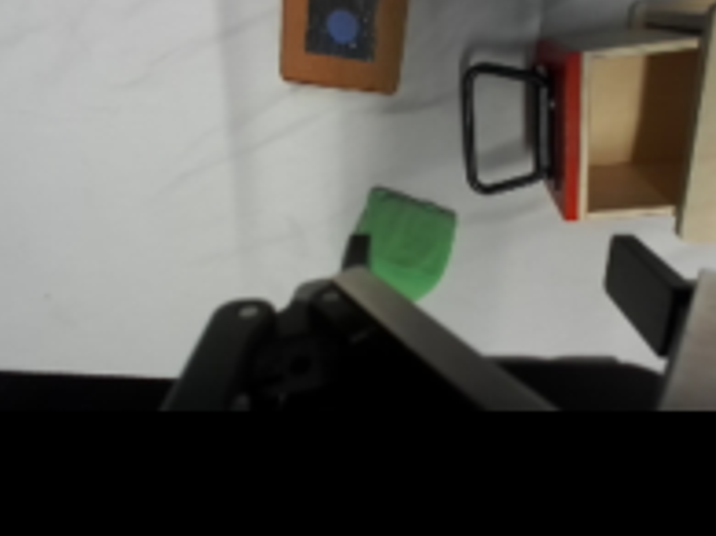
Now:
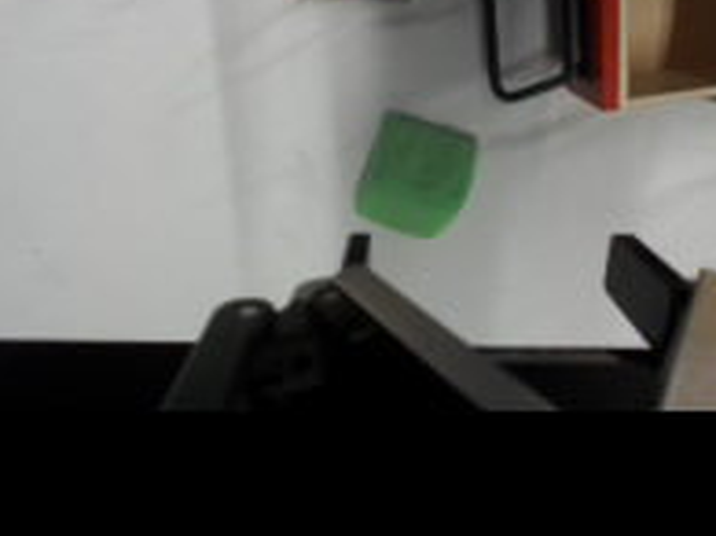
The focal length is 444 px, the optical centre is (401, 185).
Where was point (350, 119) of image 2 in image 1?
[339, 192]
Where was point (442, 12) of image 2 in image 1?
[427, 103]
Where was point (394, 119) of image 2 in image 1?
[380, 197]
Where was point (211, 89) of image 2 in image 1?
[211, 162]
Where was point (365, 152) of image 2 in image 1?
[352, 222]
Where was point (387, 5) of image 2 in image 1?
[375, 97]
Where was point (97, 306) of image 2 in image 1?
[101, 345]
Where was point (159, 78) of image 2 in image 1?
[164, 150]
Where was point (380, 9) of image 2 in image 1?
[369, 99]
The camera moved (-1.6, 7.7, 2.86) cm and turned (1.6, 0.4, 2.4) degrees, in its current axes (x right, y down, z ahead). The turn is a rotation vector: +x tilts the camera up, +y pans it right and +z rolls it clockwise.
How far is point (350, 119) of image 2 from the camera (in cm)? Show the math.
In image 1: (339, 192)
Lens distortion: small
With the camera's turn undone = (339, 192) rotated by (-1.6, -0.4, -2.4) degrees = (336, 207)
Parallax in y = 207 - 119 = 88 px
Pixels from centre = 207 - 185 = 22 px
Depth = (focal length × move down - pixels from centre × move ahead) / parallax = (444 × 7.7 - 22 × 2.86) / 88 = (3418.8 - 62.92) / 88 = 3355.88 / 88 = 38.1 cm
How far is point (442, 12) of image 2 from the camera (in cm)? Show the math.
In image 1: (427, 103)
Lens distortion: small
With the camera's turn undone = (427, 103) rotated by (-1.6, -0.4, -2.4) degrees = (421, 115)
Parallax in y = 115 - 12 = 103 px
Pixels from centre = 115 - 185 = -70 px
Depth = (focal length × move down - pixels from centre × move ahead) / parallax = (444 × 7.7 - (-70) × 2.86) / 103 = (3418.8 - (-200.2)) / 103 = 3619 / 103 = 35.1 cm
